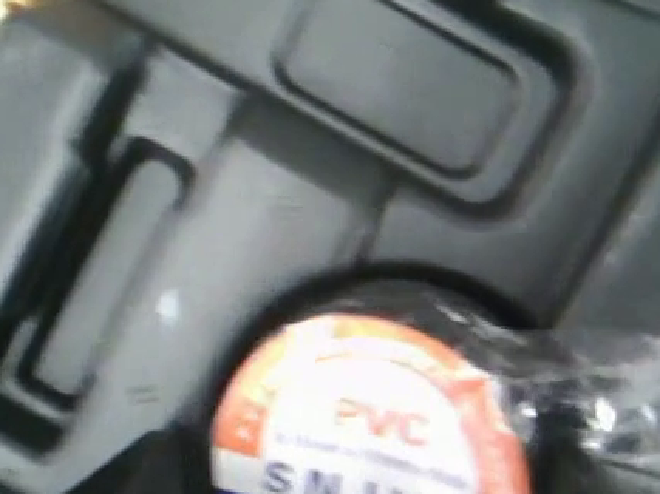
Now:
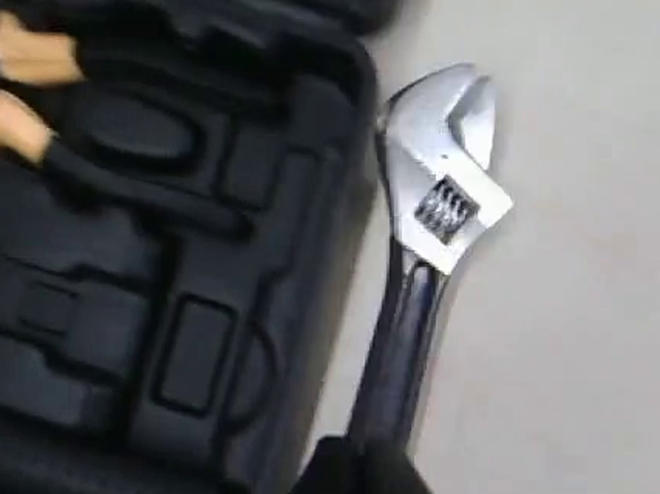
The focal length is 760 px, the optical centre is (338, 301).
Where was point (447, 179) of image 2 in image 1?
out of view
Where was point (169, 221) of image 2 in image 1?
out of view
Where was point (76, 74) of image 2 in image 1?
out of view
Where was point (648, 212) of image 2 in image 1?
out of view
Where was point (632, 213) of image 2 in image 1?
out of view
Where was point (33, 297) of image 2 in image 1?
out of view
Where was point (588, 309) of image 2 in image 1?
out of view
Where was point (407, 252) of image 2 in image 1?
out of view
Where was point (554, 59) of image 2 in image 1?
out of view
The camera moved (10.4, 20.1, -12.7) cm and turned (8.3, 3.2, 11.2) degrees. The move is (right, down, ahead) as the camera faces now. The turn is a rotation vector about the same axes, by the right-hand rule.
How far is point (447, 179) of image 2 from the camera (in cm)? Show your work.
Same point in image 1: out of view, so can't triangulate
Estimated depth ~ 25.1 cm
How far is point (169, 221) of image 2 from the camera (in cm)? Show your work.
Same point in image 1: out of view, so can't triangulate
Estimated depth ~ 24.8 cm
